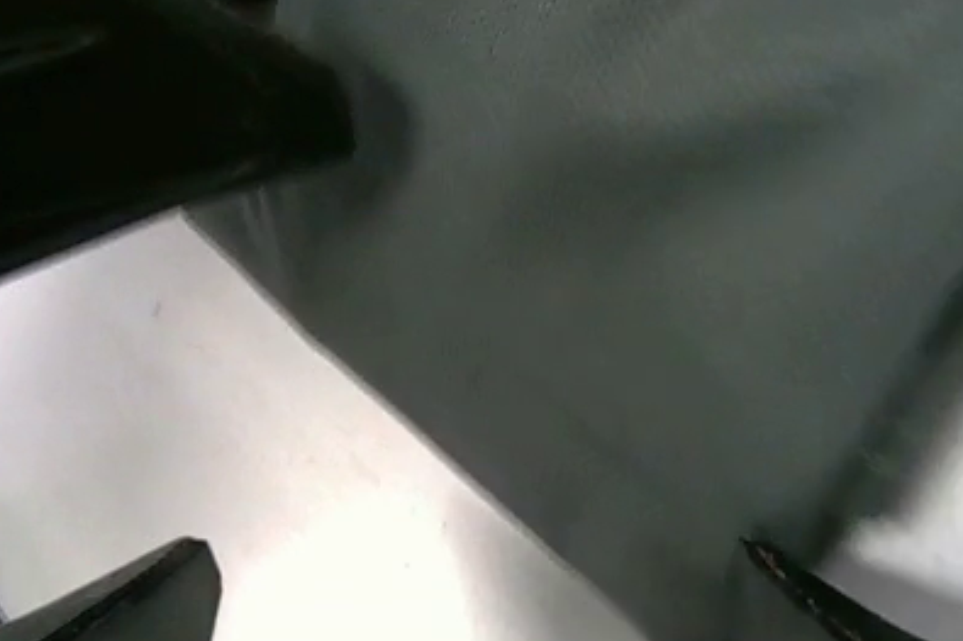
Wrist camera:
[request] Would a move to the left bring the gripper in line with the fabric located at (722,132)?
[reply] No
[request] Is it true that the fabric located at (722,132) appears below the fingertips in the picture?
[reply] No
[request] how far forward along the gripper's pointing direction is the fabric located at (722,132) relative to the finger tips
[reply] Around 5.3 cm
